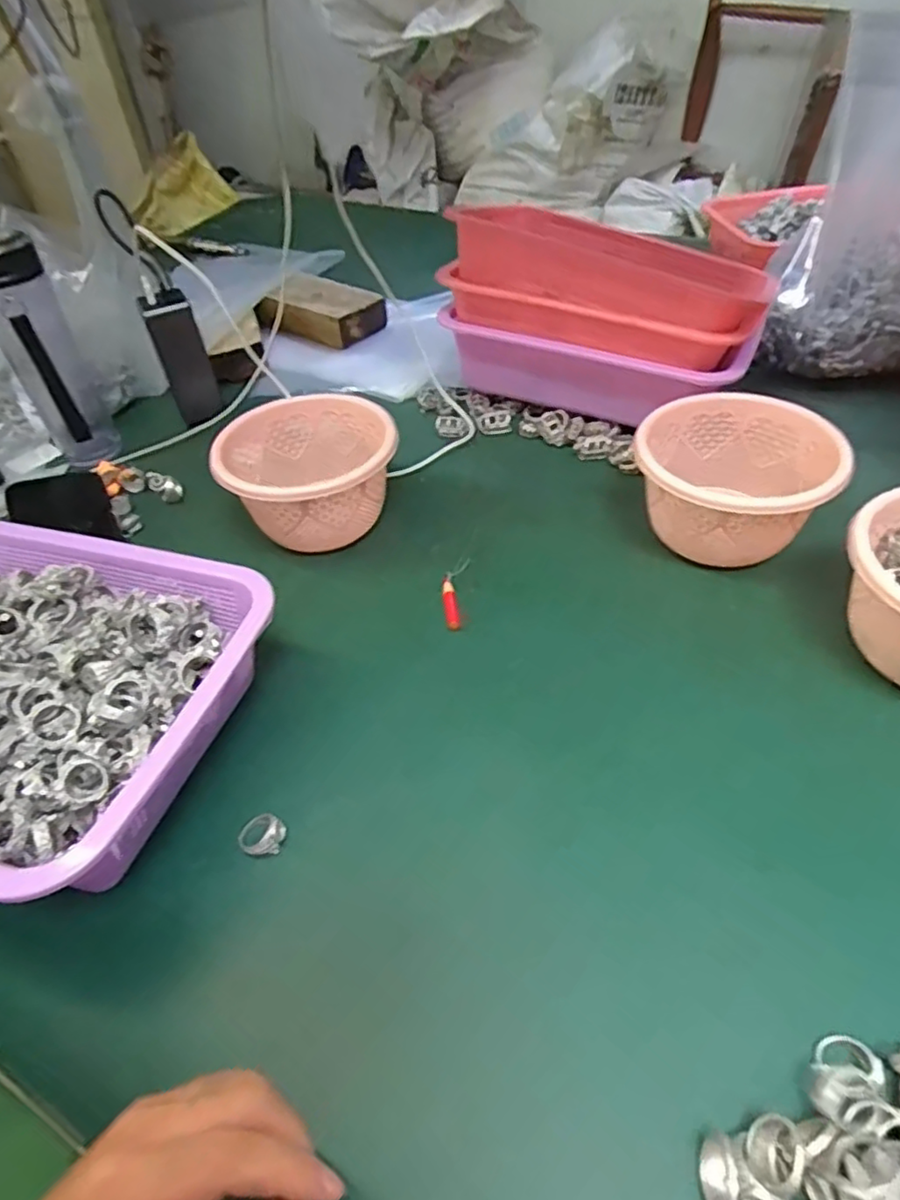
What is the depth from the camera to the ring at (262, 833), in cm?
37.7
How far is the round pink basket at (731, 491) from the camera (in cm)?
52.6
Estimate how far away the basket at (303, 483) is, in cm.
56.5
